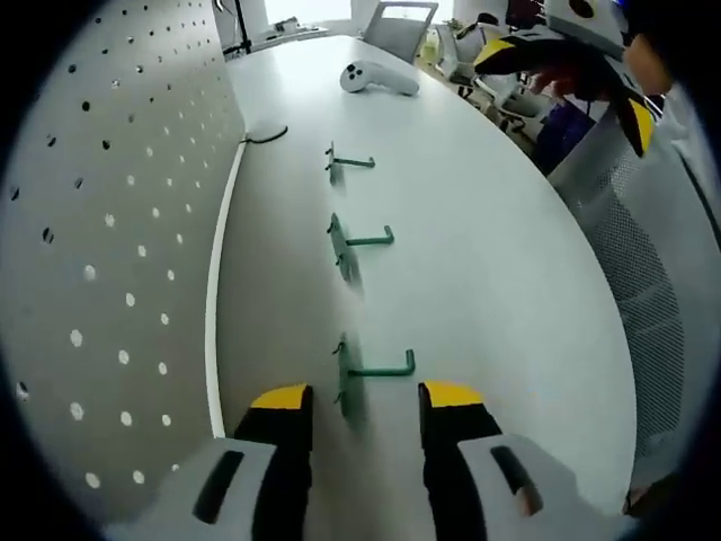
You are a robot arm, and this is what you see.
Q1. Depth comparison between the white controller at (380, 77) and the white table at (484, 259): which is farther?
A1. The white controller is deeper.

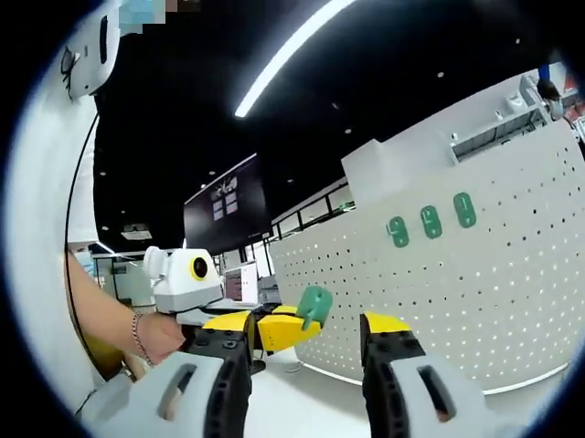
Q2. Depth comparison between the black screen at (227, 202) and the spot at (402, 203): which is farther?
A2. The black screen at (227, 202) is deeper.

